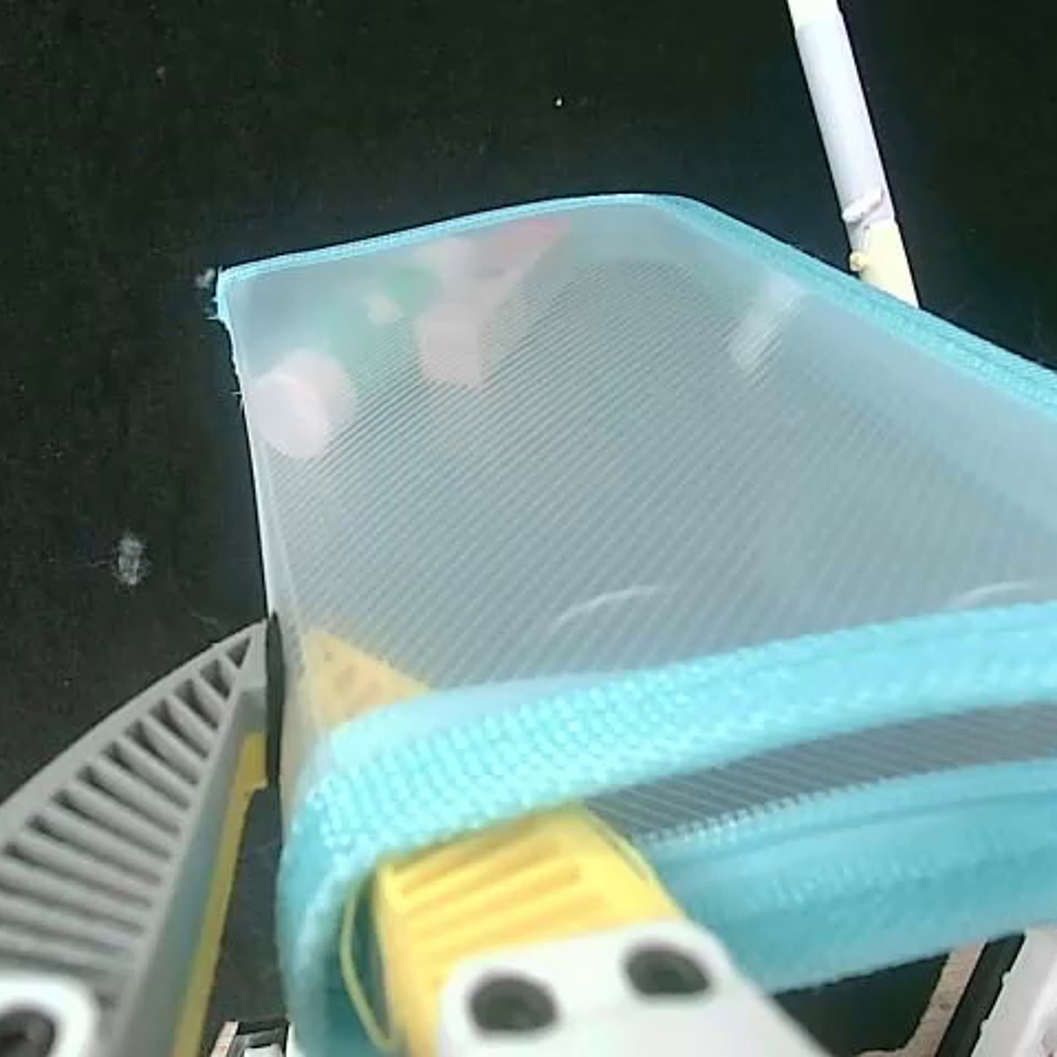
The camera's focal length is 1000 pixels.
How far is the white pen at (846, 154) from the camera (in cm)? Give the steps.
True span: about 1.5 cm
Opposite edges: (827, 159), (878, 146)
Span in pixels = sqrt((878 - 827)^2 + (159 - 146)^2) = 53 px
Distance from the camera = focal length * true span / span in pixels = 1000 * 1.5 / 53 = 28.3 cm
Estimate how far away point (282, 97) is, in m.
0.280
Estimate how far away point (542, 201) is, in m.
0.280
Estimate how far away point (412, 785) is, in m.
0.089
